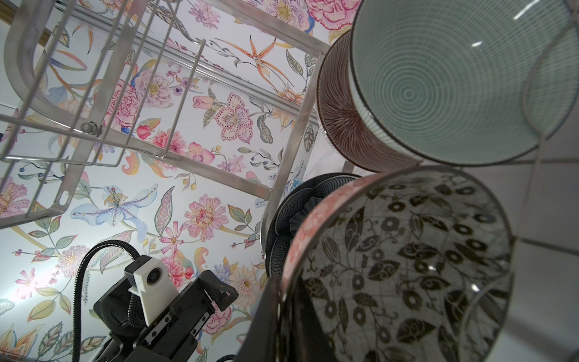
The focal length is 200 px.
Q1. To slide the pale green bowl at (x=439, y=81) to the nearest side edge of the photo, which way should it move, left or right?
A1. Right.

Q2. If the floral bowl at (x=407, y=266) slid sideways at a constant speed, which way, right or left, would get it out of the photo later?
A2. Left.

